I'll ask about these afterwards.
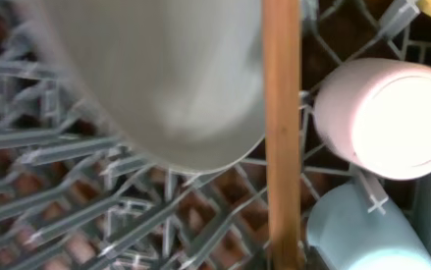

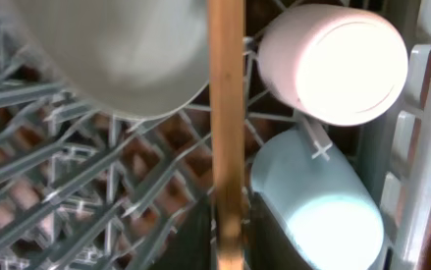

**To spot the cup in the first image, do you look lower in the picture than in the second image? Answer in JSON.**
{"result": "yes"}

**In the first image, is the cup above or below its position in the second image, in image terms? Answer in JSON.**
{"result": "below"}

